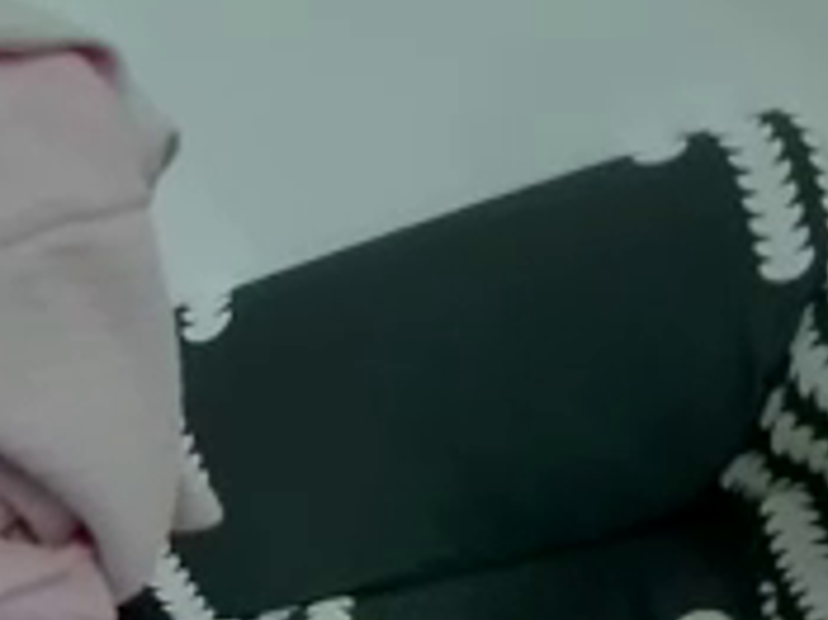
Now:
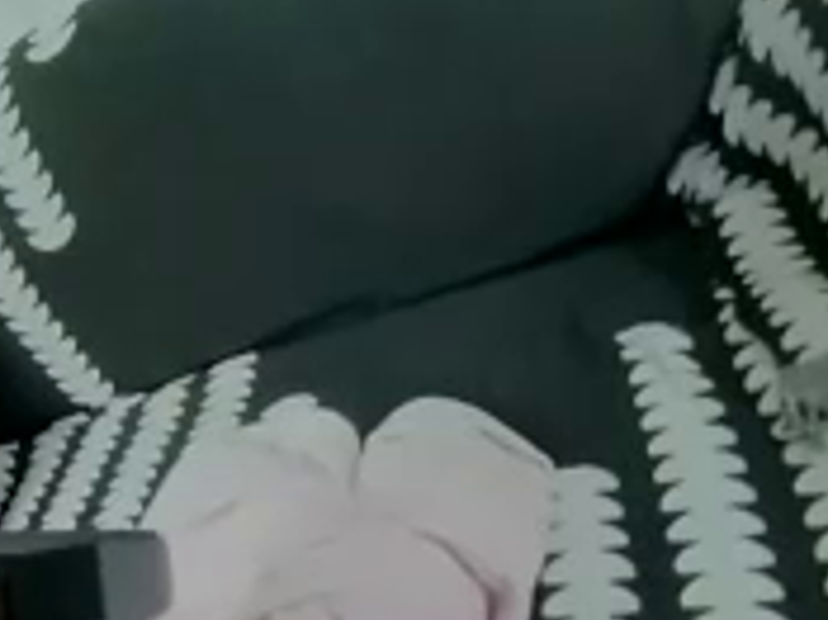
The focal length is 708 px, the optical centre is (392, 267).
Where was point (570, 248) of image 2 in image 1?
[638, 530]
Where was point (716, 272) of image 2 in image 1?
[761, 567]
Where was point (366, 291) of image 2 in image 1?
[458, 557]
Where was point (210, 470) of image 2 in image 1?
out of view
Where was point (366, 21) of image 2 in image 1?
[485, 344]
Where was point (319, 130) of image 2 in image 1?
[435, 427]
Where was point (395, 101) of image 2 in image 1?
[502, 409]
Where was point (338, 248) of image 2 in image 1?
[438, 521]
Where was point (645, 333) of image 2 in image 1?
out of view
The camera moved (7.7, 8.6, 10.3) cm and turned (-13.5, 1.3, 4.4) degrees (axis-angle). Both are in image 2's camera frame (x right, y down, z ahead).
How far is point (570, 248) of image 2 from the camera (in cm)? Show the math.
Match in image 1: (638, 530)
Lens distortion: too large to triangulate
Depth ≈ 51.8 cm
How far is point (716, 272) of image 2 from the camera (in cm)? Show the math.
Match in image 1: (761, 567)
Lens distortion: too large to triangulate
Depth ≈ 44.0 cm
